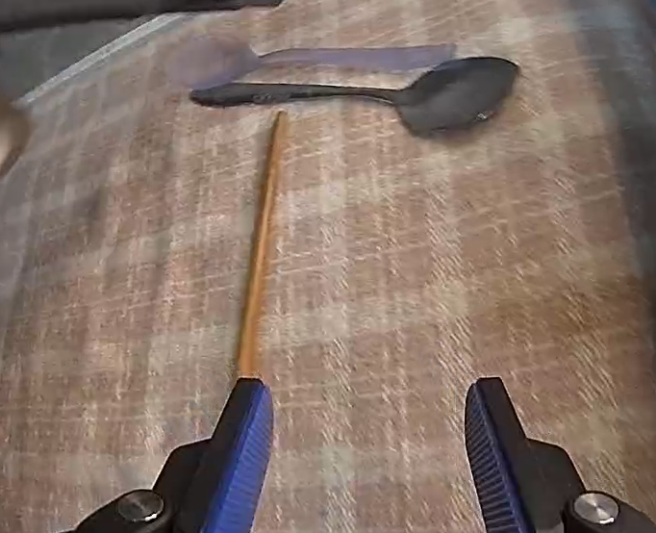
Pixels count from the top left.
**Question:** Point (324, 445) — depth? Roughly is fine.
**Answer:** 16 cm

**Question:** Point (185, 220): more than 11 cm from the lens or not? True or false?
**Answer:** true

**Question:** Estimate the camera's range to point (35, 246). Roughly is fine.
**Answer:** 27 cm

